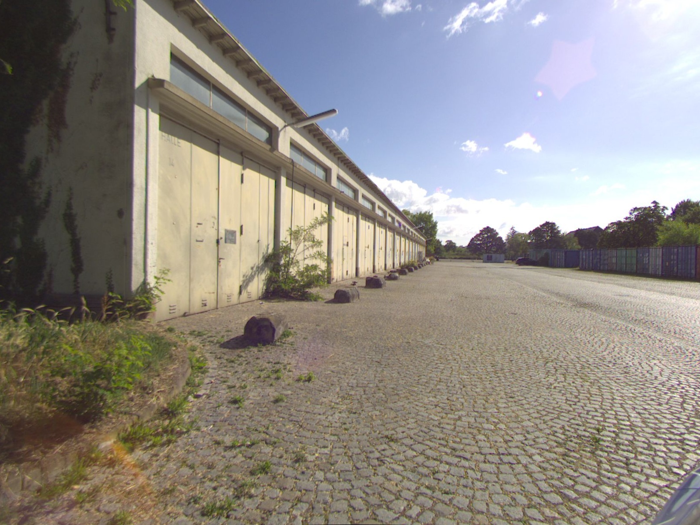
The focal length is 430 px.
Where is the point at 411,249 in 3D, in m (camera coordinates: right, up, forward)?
(9.13, 1.86, 64.21)

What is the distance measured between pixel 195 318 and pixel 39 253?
8.89 ft

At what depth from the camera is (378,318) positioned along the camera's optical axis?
29.7 feet

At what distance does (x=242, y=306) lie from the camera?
10413 millimetres

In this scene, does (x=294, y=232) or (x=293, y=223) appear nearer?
(x=294, y=232)

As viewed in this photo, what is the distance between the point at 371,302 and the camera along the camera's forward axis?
1189cm

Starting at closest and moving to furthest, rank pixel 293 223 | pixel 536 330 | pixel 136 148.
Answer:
1. pixel 136 148
2. pixel 536 330
3. pixel 293 223

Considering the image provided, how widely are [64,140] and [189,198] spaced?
2202mm

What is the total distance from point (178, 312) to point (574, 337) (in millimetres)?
7390

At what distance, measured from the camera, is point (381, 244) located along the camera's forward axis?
34.3 m

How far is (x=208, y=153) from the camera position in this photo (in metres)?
9.19

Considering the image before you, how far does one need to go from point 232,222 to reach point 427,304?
568cm

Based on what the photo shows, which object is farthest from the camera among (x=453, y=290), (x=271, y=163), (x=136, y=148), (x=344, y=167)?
(x=344, y=167)

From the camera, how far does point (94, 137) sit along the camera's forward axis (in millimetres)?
6947

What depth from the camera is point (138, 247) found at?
23.0ft

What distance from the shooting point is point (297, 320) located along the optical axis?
8584mm

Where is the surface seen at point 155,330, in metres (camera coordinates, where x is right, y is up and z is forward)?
(-3.06, -1.03, 6.89)

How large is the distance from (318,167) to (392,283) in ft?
22.1

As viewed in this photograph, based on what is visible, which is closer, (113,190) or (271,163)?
(113,190)

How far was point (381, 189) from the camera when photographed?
29862mm

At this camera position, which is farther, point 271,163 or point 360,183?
point 360,183

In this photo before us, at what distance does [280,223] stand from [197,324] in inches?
225

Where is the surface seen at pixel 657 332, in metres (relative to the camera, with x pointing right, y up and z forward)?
(6.61, -1.45, 9.25)
